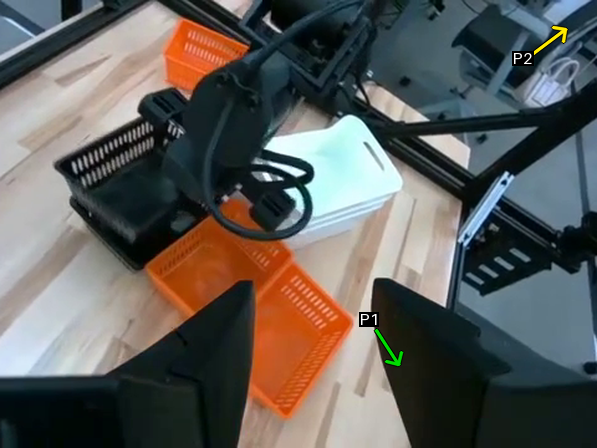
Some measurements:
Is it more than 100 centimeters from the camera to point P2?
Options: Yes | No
Yes
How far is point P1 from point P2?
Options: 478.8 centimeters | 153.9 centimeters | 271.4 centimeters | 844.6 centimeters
271.4 centimeters
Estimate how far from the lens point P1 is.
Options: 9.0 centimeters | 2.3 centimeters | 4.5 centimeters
9.0 centimeters
